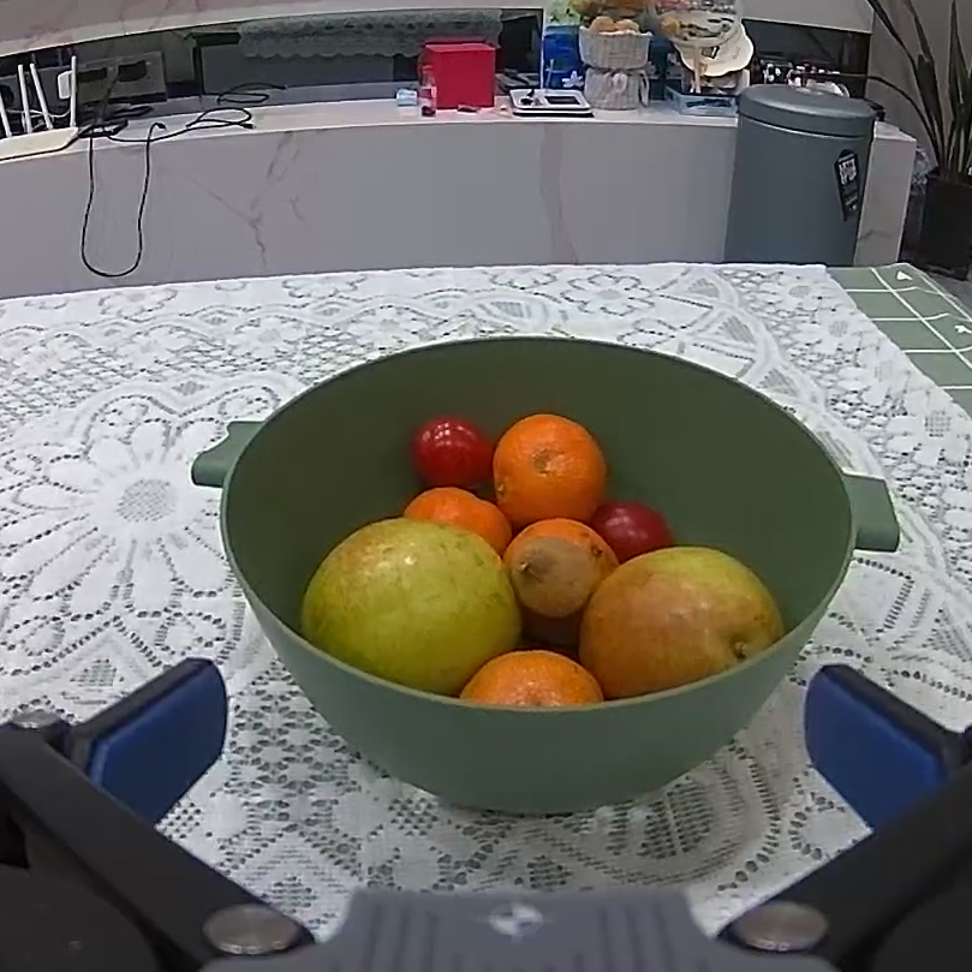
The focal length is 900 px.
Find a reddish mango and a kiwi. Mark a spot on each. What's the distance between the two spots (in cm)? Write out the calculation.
Reddish mango: pixel (678, 618), depth ≈ 25.5 cm
Kiwi: pixel (548, 579), depth ≈ 28.3 cm
Offset in the image plane ≈ 3.8 cm
Depth offset = 28.3 - 25.5 = 2.8 cm
Straight-line distance = √(offset in the image plane² + depth offset²) = √(3.8² + 2.8²) = 4.7 cm
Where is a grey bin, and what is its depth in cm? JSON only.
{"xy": [804, 171], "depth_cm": 142.0}
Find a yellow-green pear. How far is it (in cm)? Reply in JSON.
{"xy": [410, 606], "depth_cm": 26.4}
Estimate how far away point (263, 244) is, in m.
1.615
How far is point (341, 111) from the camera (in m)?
1.647
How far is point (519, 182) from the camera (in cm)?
161.9
